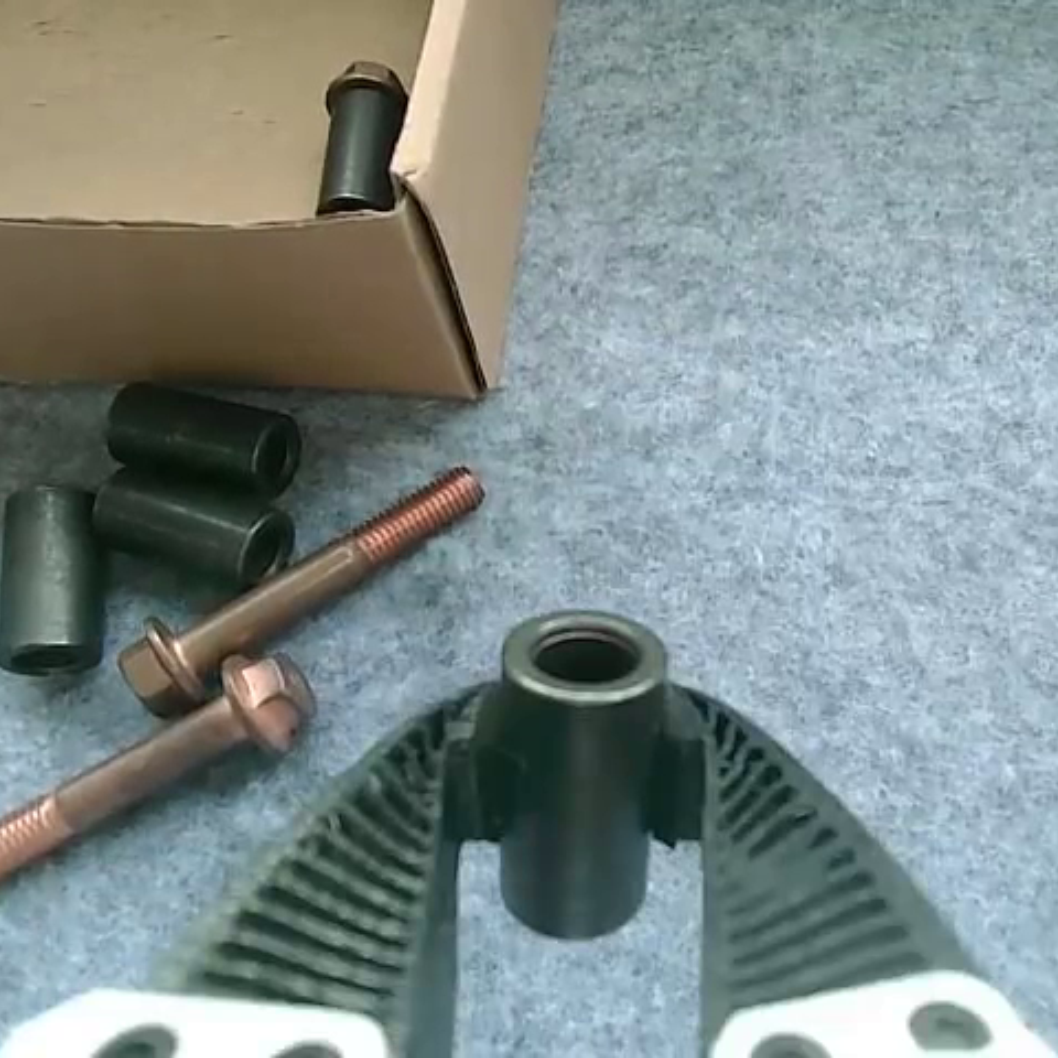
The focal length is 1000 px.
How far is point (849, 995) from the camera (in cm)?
7.5
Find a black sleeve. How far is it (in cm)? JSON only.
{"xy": [576, 763], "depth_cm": 10.9}
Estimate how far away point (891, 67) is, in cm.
26.2
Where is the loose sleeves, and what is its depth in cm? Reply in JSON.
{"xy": [206, 437], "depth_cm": 20.2}
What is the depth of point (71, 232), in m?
0.167
